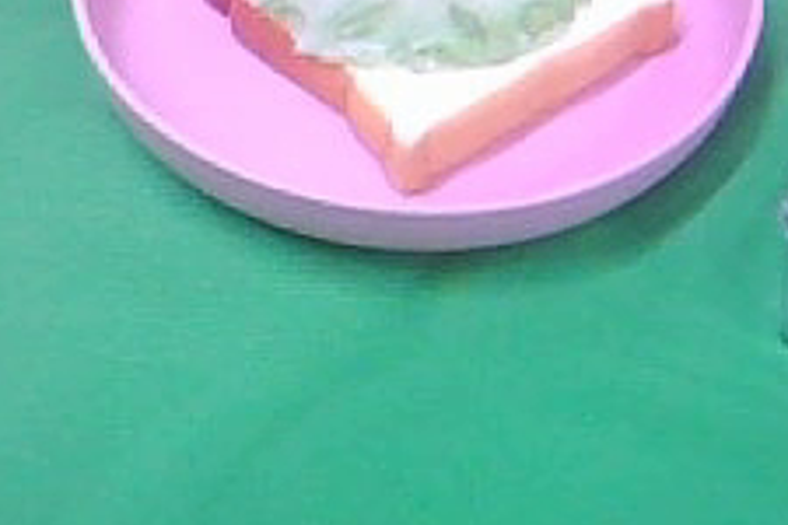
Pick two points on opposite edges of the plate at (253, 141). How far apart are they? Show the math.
Real span ≈ 20.0 cm
Edges: (75, 12), (761, 12)
Span in the image = 761 - 75 = 686 px
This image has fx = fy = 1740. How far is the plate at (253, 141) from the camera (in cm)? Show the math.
Distance = focal length · real span / span in the image = 1740 · 20.0 / 686 = 50.7 cm
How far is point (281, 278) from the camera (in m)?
0.474
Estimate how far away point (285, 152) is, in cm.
50.0
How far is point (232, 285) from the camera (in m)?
0.472
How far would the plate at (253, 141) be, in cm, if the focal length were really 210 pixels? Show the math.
Distance = focal length · real span / span in the image = 210 · 20.0 / 686 = 6.1 cm
